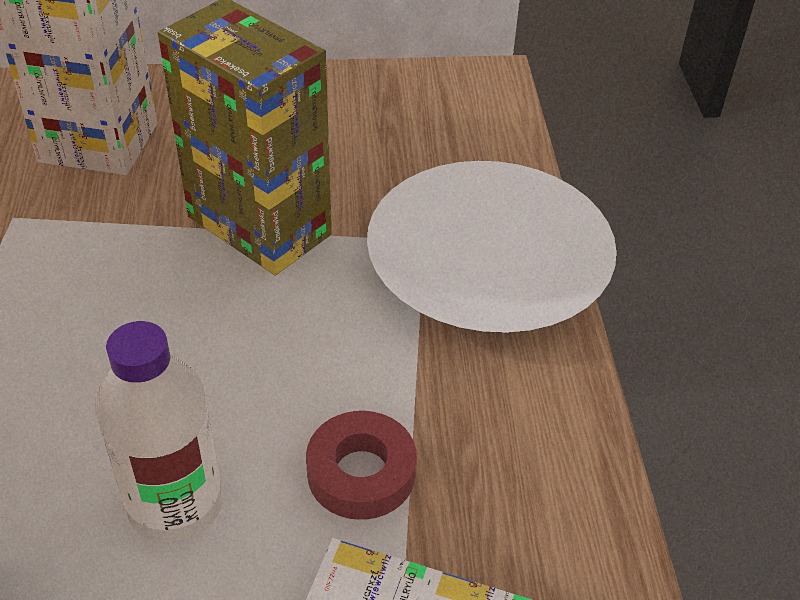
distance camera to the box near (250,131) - 67.5 cm
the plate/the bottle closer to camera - the bottle
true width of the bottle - 5.5 cm
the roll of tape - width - 6.5 cm
